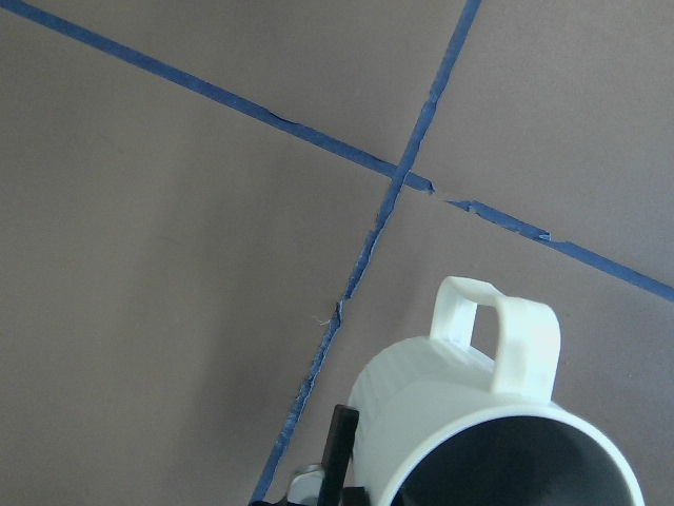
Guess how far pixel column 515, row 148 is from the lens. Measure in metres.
0.368 metres or so.
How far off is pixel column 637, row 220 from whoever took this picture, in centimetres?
37.5 centimetres.
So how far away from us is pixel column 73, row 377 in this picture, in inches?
Close to 14.9 inches.
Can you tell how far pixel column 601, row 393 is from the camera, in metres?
The camera is 0.389 metres from pixel column 601, row 393.
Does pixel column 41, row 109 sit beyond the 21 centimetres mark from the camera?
Yes
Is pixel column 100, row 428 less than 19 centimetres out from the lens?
No
